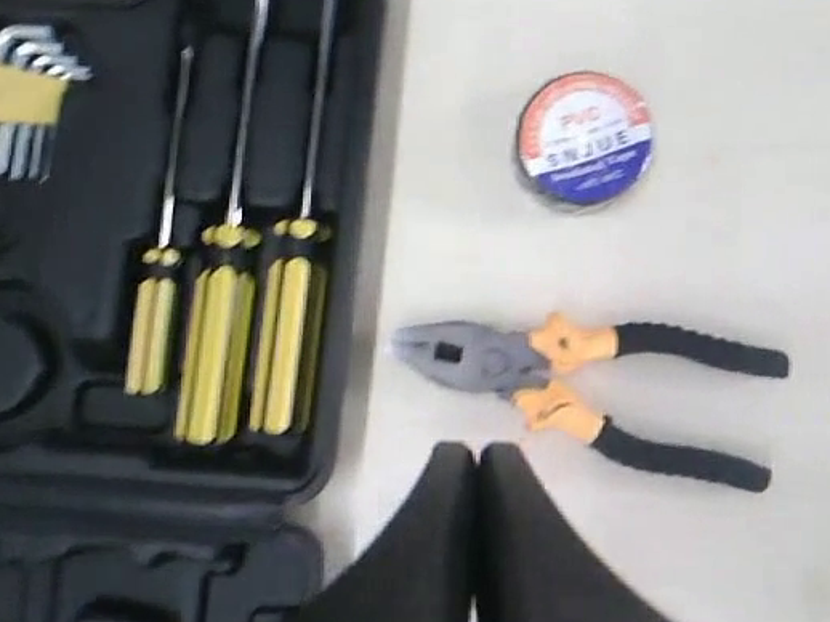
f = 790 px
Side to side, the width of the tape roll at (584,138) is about 5.2 cm.
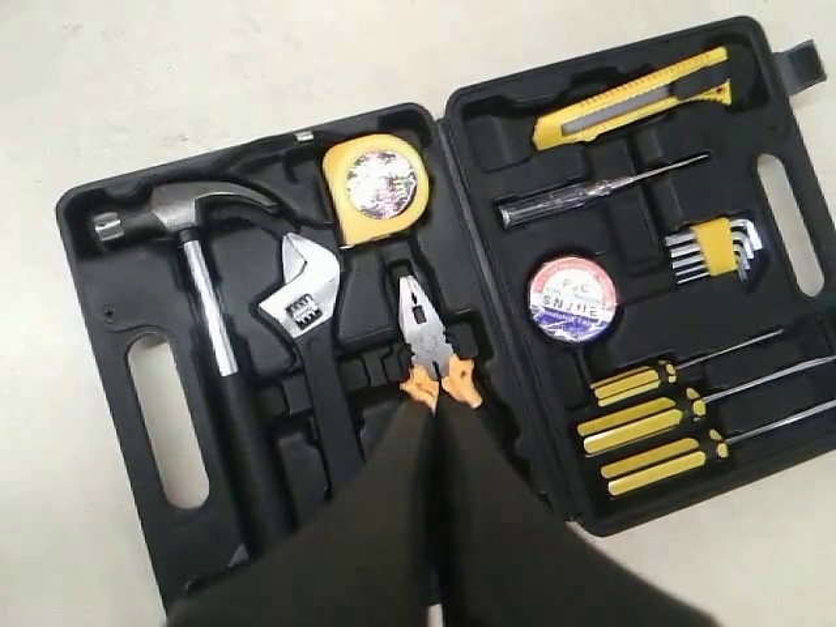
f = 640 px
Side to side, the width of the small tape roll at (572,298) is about 5.1 cm.
